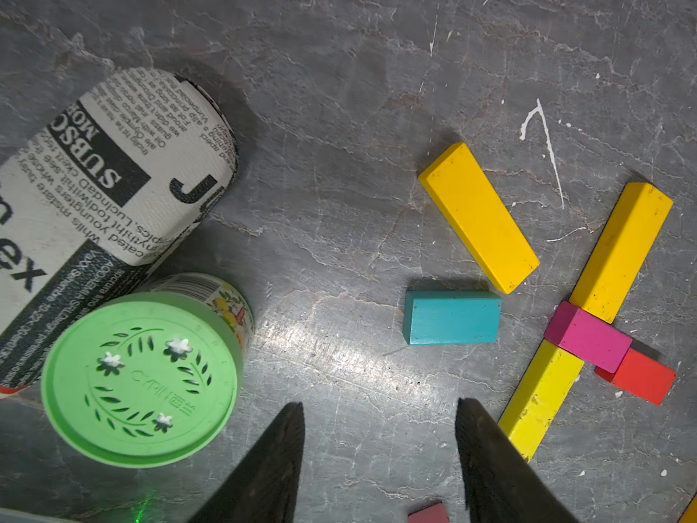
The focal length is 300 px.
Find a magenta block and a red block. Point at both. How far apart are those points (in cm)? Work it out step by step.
Magenta block: at (578, 333), depth ≈ 21.1 cm
Red block: at (641, 376), depth ≈ 23.1 cm
Offset in the image plane ≈ 7.2 cm
Depth offset = 23.1 - 21.1 = 2.0 cm
Straight-line distance = √(offset in the image plane² + depth offset²) = √(7.2² + 2.0²) = 7.5 cm
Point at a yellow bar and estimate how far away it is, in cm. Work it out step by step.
Position in the image: (455, 181)
Edges: (439, 157), (523, 279)
Size in the image = √((523 - 439)² + (279 - 157)²) = 148 px
Physical size ≈ 9.2 cm
Depth = focal length × physical size / size in the image = 300 × 9.2 / 148 = 18.6 cm
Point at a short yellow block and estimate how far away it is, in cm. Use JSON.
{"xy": [548, 379], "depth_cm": 21.3}
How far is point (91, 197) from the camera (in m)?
0.117
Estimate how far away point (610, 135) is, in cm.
20.8
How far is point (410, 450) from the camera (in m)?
0.215
